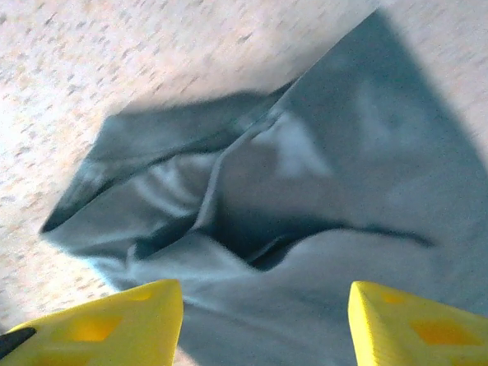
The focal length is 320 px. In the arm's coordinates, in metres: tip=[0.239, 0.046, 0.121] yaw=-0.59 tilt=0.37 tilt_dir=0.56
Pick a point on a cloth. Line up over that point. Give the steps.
Cloth: pixel (338, 179)
Where the gripper would land: (239, 212)
Gap right in the image ≈ 0.060 m
Gap up in the image ≈ 0.020 m
Image right, in the arm's axes = (cos(yaw), sin(yaw)) = (cos(-0.59), sin(-0.59)) = (0.831, -0.556)
Image up, in the arm's axes = (-sin(yaw), cos(yaw)) = (0.556, 0.831)
Move = gap right · image right + gap up · image up = 0.060 · (0.831, -0.556) + 0.020 · (0.556, 0.831) = (0.061, -0.017) m
New position = tip + move = (0.239, 0.046) + (0.061, -0.017) = (0.300, 0.029) m
Length of the move = √(0.061² + (-0.017)²) = 0.063 m
Lined up already (within 0.02 m)? 0.063 ≥ 0.02, so no
